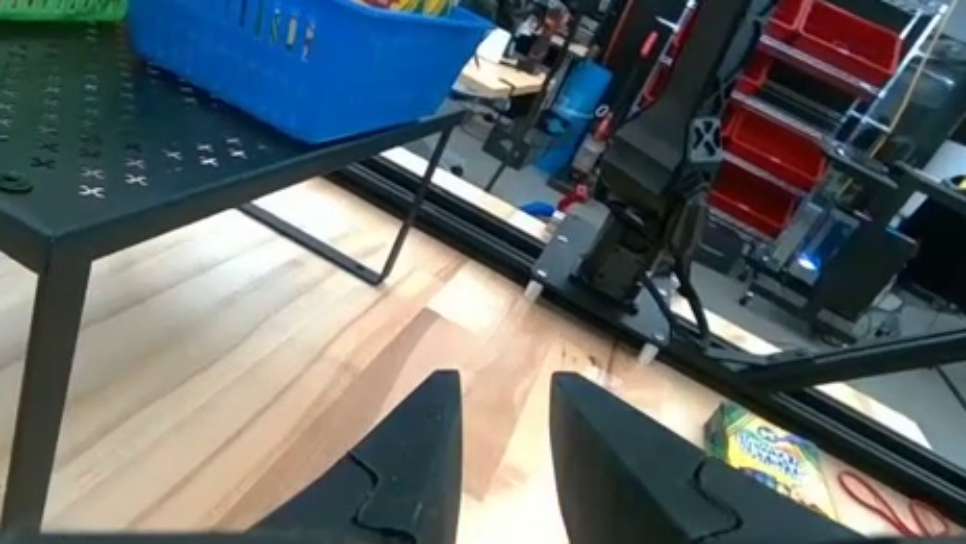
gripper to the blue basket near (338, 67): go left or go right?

Left.

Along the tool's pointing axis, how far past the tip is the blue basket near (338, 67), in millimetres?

About 155 millimetres.

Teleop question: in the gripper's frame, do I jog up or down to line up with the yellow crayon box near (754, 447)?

Down.

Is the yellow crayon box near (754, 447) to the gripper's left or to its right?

Right!

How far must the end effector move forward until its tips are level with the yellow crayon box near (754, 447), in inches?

Roughly 11.4 inches.

